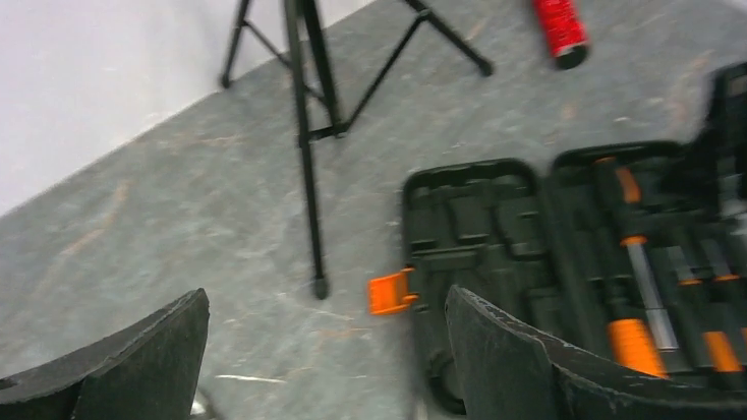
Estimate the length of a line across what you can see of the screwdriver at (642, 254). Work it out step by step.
True size ≈ 19.0 cm
Edges: (606, 157), (677, 345)
Size in the image = √((677 − 606)² + (345 − 157)²) = 201 px
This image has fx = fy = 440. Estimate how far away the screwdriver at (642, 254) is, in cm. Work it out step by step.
Depth = focal length × true size / size in the image = 440 × 19.0 / 201 = 41.6 cm
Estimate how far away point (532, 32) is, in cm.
57.8
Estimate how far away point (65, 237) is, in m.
0.55
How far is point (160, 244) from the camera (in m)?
0.53
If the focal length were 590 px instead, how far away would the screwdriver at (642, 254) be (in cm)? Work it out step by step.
Depth = focal length × true size / size in the image = 590 × 19.0 / 201 = 55.8 cm
